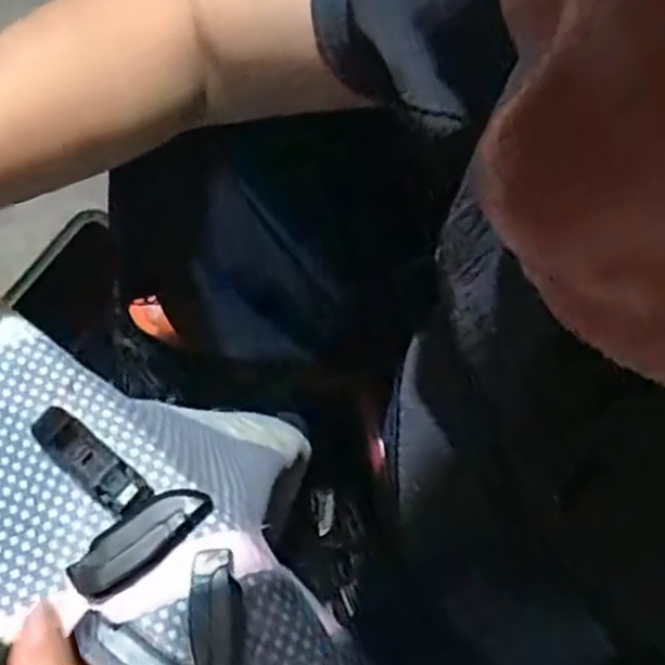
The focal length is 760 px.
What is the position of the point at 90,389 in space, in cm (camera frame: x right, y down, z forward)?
(-10.1, 2.4, 31.9)

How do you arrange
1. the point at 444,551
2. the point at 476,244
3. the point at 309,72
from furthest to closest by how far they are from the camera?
the point at 444,551 > the point at 309,72 > the point at 476,244

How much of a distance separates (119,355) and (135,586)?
0.720 metres

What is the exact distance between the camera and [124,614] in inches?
11.24

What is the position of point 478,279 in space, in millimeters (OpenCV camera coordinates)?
(64, -23, 332)

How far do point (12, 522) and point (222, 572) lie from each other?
89 millimetres

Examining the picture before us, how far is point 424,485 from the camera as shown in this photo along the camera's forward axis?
1.507 ft

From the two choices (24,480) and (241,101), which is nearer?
(24,480)

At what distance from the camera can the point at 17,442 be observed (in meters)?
0.309

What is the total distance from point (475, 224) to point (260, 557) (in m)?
0.159

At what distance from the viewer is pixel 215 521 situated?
30.0 cm

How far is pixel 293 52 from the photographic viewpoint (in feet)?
1.146

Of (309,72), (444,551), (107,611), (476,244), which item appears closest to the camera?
(107,611)

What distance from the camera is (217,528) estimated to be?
299 millimetres

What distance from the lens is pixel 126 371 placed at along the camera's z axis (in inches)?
38.28

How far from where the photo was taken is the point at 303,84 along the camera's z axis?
0.358 metres

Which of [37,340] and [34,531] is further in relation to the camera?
[37,340]

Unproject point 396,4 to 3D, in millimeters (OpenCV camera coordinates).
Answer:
(24, -123, 283)

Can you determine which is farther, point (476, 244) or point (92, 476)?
point (476, 244)

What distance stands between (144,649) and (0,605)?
0.058 meters

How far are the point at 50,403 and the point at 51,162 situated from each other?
0.098 metres

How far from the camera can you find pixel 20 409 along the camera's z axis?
31.4cm
